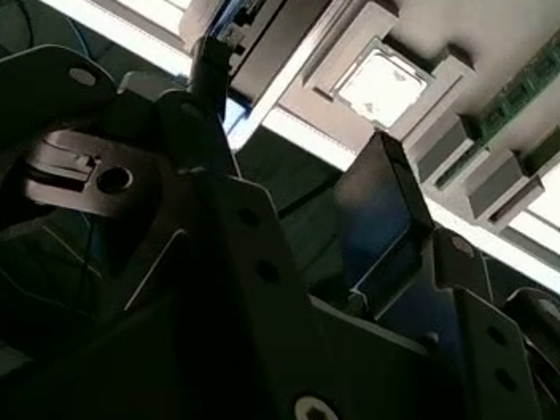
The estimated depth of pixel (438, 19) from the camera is 30.3 centimeters.
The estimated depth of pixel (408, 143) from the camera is 33.3 centimeters.
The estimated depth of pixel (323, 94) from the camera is 32.1 centimeters.
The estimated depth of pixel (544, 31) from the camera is 30.4 centimeters.
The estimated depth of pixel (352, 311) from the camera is 12.4 centimeters.
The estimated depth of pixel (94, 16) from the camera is 32.5 centimeters.
